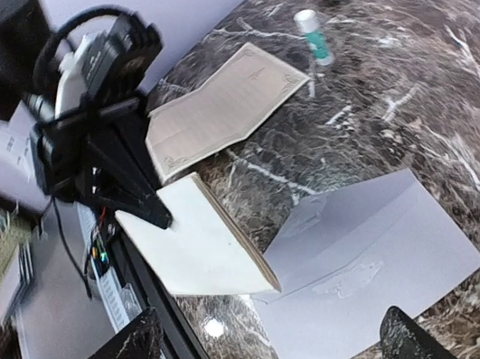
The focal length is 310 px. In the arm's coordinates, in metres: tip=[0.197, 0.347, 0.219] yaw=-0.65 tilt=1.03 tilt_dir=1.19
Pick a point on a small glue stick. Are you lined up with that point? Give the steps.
Small glue stick: at (307, 20)
Where the gripper would land if it went straight down: (364, 325)
Gap right in the image ≈ -0.002 m
Gap up in the image ≈ 0.346 m
Image right, in the arm's axes = (cos(yaw), sin(yaw)) = (cos(-0.65), sin(-0.65)) = (0.796, -0.605)
Image up, in the arm's axes = (-sin(yaw), cos(yaw)) = (0.605, 0.796)
Move = gap right × image right + gap up × image up = -0.002 × (0.796, -0.605) + 0.346 × (0.605, 0.796) = (0.208, 0.277) m
Goal = tip + move = (0.197, 0.347) + (0.208, 0.277) = (0.405, 0.624) m
Length of the move = √(0.208² + 0.277²) = 0.346 m
Lined up (within 0.02 m)? 0.346 ≥ 0.02, so no
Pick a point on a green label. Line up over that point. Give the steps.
Green label: at (317, 41)
Where the gripper would land if it went straight down: (364, 325)
Gap right in the image ≈ -0.002 m
Gap up in the image ≈ 0.344 m
Image right, in the arm's axes = (cos(yaw), sin(yaw)) = (cos(-0.65), sin(-0.65)) = (0.796, -0.605)
Image up, in the arm's axes = (-sin(yaw), cos(yaw)) = (0.605, 0.796)
Move = gap right × image right + gap up × image up = -0.002 × (0.796, -0.605) + 0.344 × (0.605, 0.796) = (0.207, 0.275) m
Goal = tip + move = (0.197, 0.347) + (0.207, 0.275) = (0.404, 0.622) m
Length of the move = √(0.207² + 0.275²) = 0.344 m
Lined up already (within 0.02 m)? 0.344 ≥ 0.02, so no
